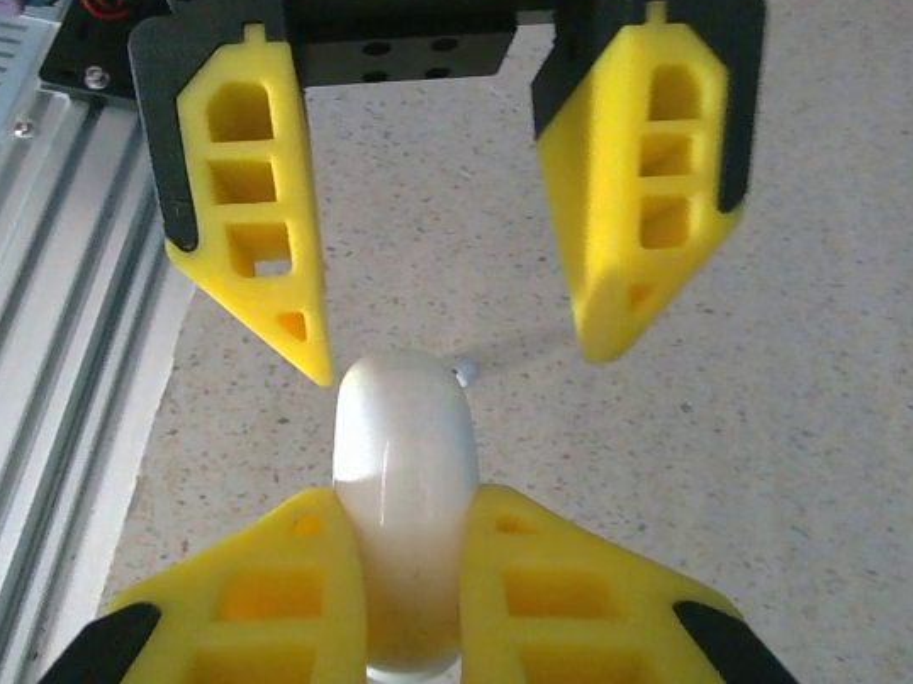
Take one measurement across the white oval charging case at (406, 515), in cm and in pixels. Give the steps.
Real span ≈ 1.4 cm
Opposite edges: (350, 515), (465, 515)
Span in the image = 465 - 350 = 115 px
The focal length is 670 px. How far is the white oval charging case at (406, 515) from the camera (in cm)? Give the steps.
Depth = focal length × real span / span in the image = 670 × 1.4 / 115 = 8.2 cm
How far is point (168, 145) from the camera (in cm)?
11.2
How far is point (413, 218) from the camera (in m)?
0.395
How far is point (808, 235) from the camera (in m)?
0.429
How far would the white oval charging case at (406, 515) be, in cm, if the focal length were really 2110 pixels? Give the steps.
Depth = focal length × real span / span in the image = 2110 × 1.4 / 115 = 25.7 cm
